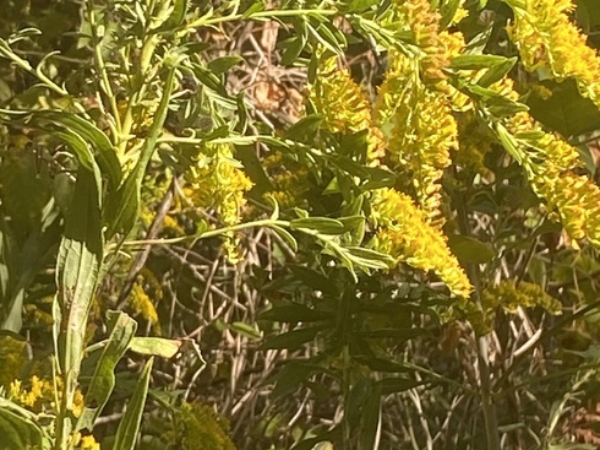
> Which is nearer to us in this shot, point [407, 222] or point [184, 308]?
point [407, 222]
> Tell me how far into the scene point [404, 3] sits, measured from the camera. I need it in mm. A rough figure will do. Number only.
871
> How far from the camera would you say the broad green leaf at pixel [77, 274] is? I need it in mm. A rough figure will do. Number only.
815
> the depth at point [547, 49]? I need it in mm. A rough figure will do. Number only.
894
